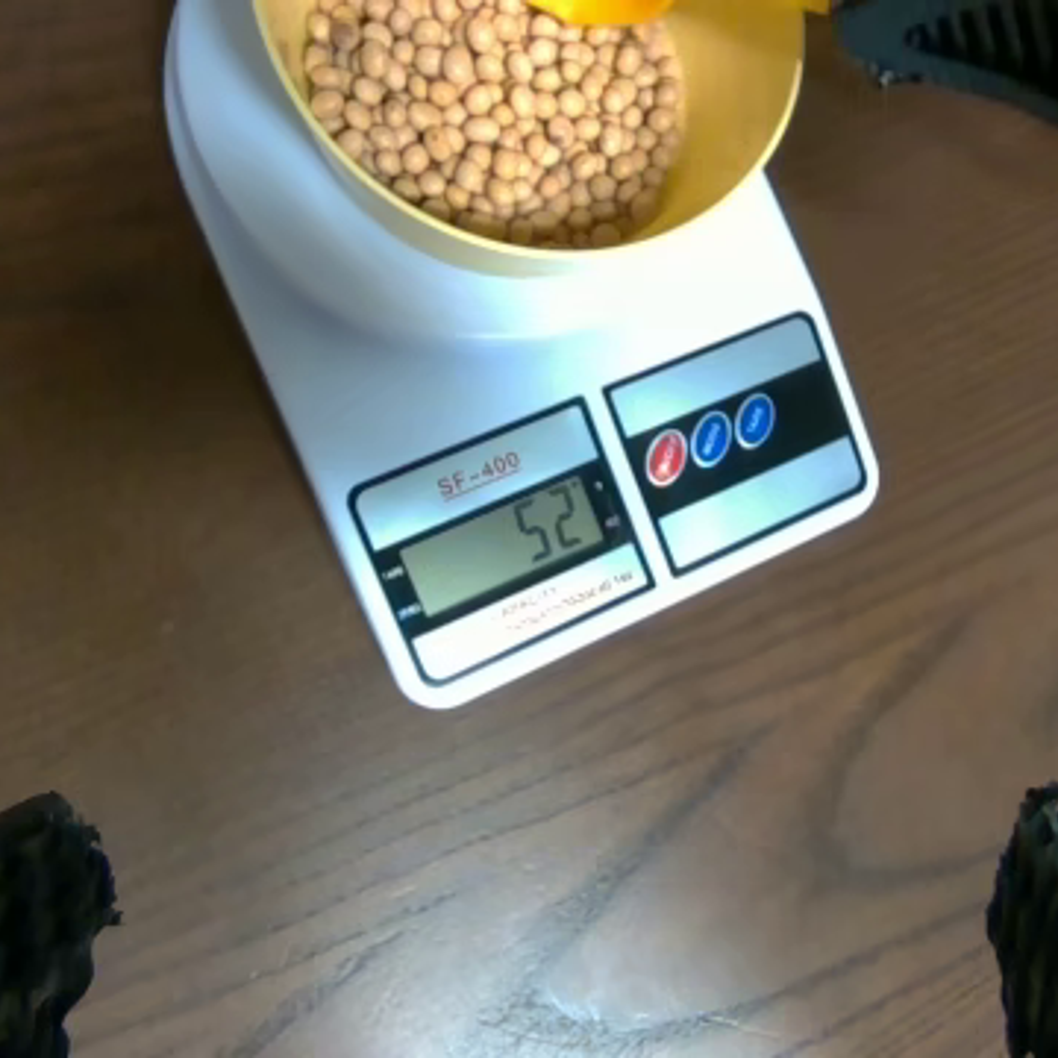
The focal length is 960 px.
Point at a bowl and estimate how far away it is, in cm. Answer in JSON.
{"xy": [742, 69], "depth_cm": 22.5}
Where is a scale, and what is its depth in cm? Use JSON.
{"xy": [580, 436], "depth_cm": 25.4}
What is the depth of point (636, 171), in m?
0.238
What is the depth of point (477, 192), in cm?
22.3
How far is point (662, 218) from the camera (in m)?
0.229
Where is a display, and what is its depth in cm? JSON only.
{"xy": [533, 530], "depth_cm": 25.1}
